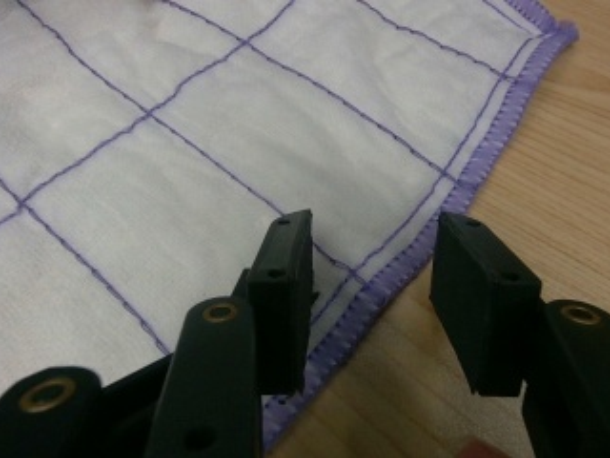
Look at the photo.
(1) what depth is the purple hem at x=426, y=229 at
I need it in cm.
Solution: 11.8 centimeters
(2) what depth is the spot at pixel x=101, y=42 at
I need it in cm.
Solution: 15.8 centimeters
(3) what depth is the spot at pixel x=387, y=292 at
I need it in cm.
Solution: 11.0 centimeters
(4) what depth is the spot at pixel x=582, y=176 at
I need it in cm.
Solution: 12.5 centimeters
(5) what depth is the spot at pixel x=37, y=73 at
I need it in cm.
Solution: 15.1 centimeters
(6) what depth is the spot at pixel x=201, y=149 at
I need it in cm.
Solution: 13.2 centimeters
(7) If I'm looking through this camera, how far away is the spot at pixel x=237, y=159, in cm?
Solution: 13.0 centimeters
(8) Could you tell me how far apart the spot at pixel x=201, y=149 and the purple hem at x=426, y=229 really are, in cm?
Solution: 7.3 centimeters
